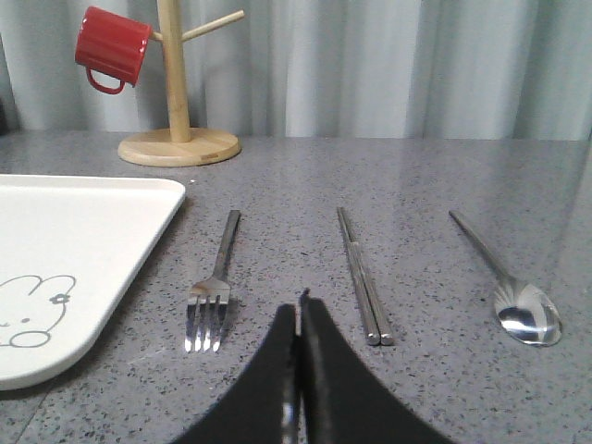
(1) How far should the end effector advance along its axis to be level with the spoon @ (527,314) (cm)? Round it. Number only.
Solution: 14
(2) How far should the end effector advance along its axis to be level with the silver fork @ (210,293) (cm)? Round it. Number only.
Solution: 14
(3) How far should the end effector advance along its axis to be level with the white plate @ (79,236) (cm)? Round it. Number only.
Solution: 23
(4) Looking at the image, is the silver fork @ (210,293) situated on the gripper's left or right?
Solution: left
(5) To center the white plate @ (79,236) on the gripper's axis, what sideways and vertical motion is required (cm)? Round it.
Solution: left by 17 / down by 7
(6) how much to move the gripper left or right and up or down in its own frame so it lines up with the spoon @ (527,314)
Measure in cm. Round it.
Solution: right by 14 / down by 8
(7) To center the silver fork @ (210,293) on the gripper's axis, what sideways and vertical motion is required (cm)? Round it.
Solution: left by 5 / down by 7
